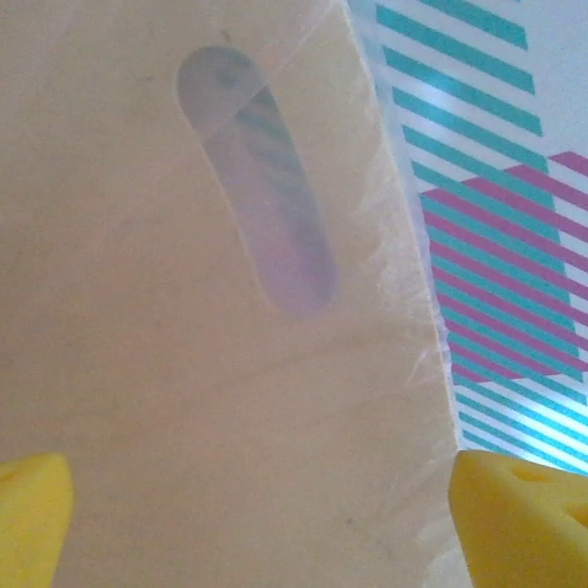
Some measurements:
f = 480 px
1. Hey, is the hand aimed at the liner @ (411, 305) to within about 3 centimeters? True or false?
False
